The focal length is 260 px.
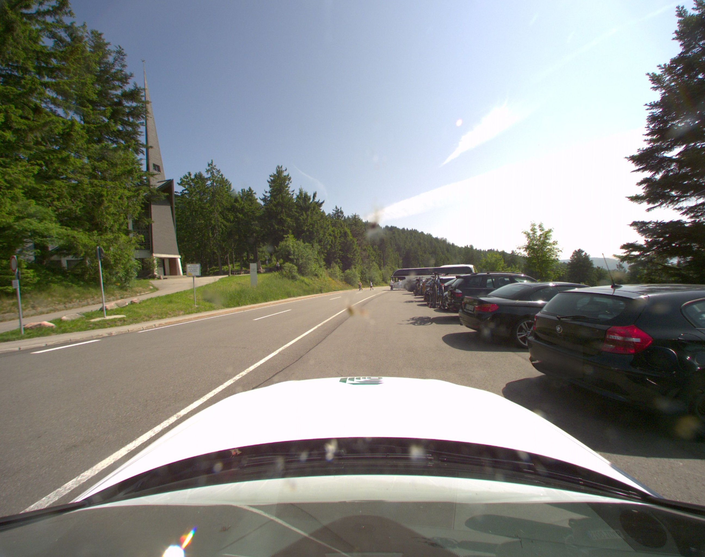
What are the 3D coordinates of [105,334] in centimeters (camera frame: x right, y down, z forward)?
(-889, 200, 929)

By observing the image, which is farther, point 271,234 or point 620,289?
point 271,234

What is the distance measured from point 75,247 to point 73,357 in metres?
17.0

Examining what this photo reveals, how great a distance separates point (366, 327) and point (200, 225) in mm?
55798

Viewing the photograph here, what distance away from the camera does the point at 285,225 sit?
51.5m

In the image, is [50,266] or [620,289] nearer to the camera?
[620,289]

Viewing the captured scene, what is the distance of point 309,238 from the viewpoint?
50282 millimetres

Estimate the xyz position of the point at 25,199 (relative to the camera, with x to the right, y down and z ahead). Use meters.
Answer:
(-13.86, -3.21, 11.03)

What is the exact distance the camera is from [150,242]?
111ft

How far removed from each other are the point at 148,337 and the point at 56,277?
15.1 metres

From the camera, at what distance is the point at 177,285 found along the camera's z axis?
26656mm

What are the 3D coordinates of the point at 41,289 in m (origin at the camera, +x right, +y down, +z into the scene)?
(-17.50, 0.70, 14.61)

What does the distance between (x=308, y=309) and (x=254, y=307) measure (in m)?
5.89

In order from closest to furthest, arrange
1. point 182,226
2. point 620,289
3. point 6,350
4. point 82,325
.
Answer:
point 620,289 < point 6,350 < point 82,325 < point 182,226

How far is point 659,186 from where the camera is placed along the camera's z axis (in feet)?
28.4

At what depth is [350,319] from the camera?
403 inches

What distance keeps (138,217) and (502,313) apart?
101 feet

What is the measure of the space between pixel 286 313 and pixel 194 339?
19.4 ft

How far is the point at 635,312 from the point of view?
269cm

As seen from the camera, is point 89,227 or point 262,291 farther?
point 262,291

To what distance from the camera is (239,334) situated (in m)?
7.98

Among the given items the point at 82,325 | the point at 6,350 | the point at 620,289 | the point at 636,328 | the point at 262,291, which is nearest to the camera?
the point at 636,328

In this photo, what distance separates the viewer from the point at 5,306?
12.7 metres
